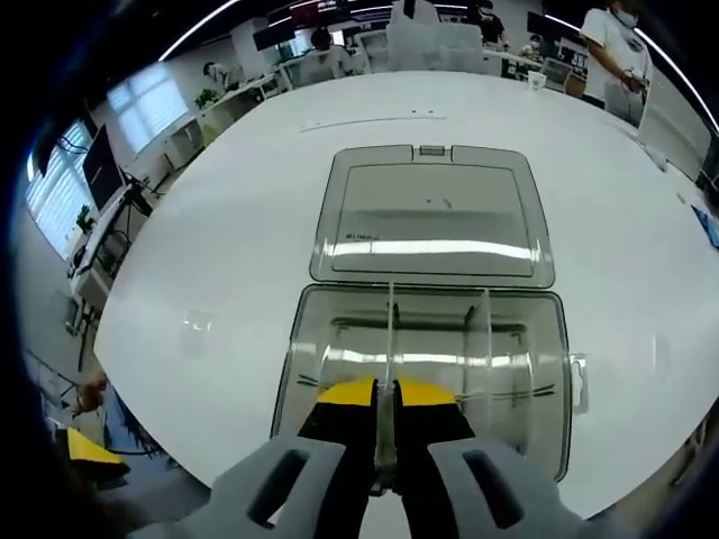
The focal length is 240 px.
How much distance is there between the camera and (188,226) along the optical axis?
307mm

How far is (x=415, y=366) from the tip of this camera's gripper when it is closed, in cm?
2.9

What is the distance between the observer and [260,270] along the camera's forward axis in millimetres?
222

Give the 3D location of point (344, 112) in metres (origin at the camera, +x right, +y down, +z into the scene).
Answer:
(-0.075, -0.362, 0.437)

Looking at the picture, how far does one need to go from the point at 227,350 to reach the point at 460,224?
22.2 centimetres

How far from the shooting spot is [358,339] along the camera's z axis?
0.551 feet

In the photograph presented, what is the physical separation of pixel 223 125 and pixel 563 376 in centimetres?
408.2

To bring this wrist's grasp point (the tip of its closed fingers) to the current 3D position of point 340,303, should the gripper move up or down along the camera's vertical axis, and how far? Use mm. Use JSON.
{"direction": "up", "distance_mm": 36}

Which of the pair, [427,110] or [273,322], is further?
[427,110]

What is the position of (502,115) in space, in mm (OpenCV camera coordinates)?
(263, -336, 364)

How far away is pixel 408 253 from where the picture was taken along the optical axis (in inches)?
6.05

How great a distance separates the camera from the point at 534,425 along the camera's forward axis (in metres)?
0.109

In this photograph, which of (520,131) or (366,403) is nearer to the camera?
(366,403)

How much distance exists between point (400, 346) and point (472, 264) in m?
0.075

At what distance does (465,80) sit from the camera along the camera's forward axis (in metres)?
0.561

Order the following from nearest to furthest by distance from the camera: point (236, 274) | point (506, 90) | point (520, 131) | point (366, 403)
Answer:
point (366, 403)
point (236, 274)
point (520, 131)
point (506, 90)

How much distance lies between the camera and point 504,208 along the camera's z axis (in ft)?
0.490

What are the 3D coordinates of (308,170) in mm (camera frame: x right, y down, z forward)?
(-101, -152, 311)

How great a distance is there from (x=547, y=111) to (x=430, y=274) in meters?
0.656

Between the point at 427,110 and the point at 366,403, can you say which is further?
the point at 427,110

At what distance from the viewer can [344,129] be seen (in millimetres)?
380

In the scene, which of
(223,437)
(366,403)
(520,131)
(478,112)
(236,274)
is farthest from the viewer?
(478,112)

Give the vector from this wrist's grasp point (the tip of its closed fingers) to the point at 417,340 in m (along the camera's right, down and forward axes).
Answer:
(0.017, -0.008, 0.034)

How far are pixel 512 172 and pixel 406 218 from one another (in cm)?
9.8

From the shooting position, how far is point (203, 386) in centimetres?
15.9

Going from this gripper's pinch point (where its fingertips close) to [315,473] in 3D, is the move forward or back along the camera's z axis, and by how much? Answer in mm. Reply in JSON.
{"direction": "back", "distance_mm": 82}

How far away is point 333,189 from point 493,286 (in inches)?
5.37
